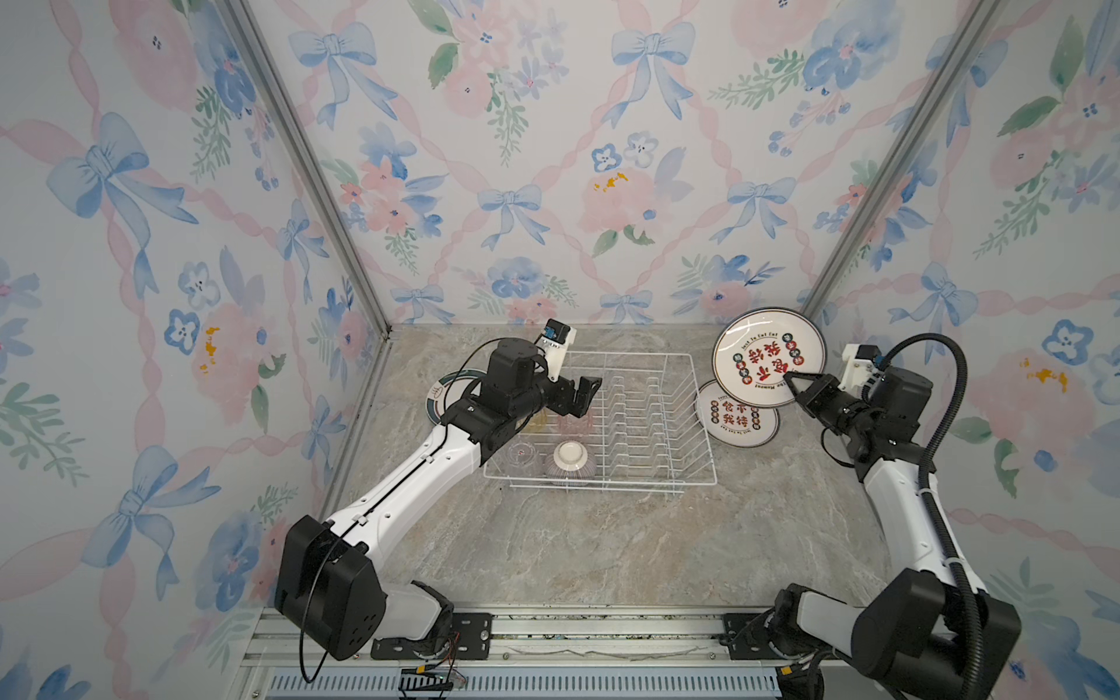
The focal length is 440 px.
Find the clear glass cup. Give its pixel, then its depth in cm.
(521, 453), 86.1 cm
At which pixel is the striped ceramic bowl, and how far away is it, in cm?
(570, 456), 89.3 cm
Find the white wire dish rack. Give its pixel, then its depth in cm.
(642, 426), 102.5 cm
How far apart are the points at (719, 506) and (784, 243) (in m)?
0.647
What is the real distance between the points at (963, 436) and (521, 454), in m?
0.785
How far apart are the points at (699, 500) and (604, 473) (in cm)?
20.8
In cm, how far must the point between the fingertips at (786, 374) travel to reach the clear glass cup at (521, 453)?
52.3
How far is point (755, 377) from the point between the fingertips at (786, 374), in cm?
5.4
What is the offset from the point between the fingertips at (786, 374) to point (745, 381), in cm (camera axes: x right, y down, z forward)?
-6.0, 1.4, 3.6
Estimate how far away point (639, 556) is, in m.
0.846
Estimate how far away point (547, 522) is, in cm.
88.6
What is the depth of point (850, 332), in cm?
106.2
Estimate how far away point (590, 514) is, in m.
0.895
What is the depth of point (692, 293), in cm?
118.1
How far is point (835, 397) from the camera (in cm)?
70.0
